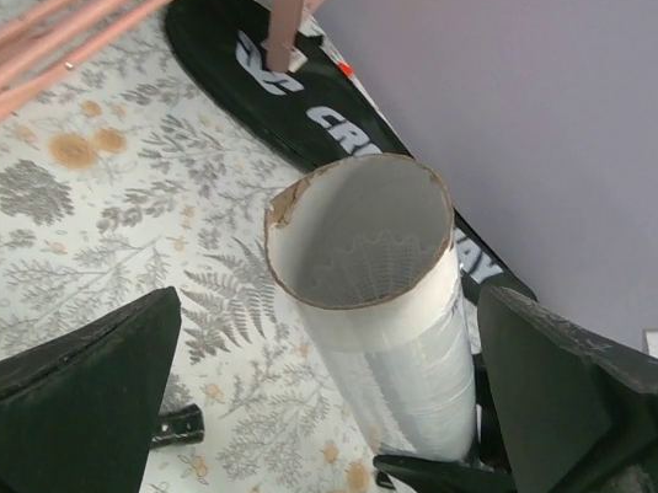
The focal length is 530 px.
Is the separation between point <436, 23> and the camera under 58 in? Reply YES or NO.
YES
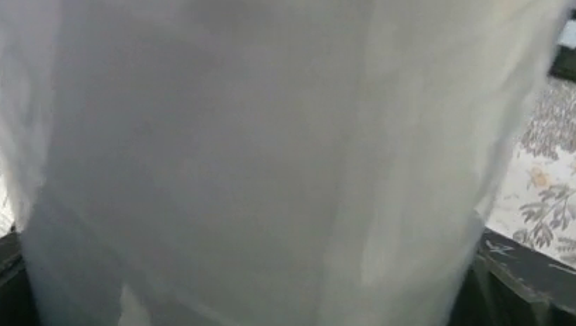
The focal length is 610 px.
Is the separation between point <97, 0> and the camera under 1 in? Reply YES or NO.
NO
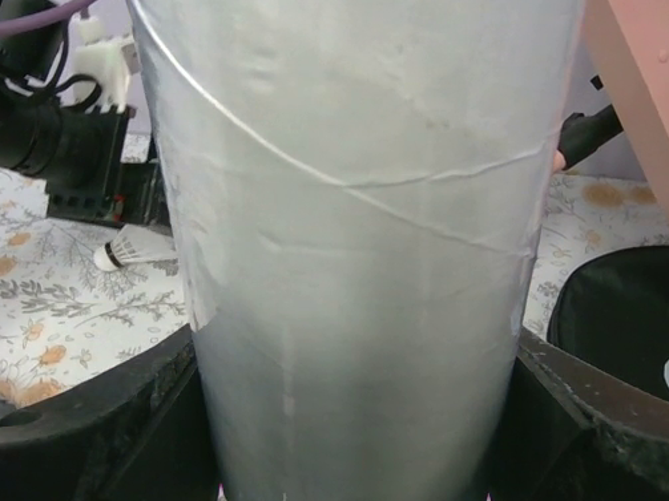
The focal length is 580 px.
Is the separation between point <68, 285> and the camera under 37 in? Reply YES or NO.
YES
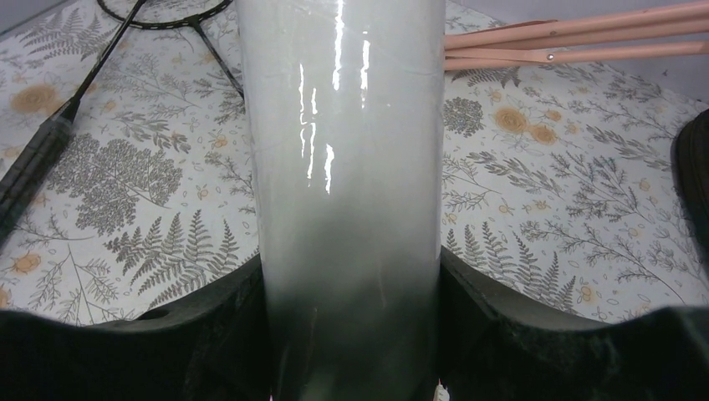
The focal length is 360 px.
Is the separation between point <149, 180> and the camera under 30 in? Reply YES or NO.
YES
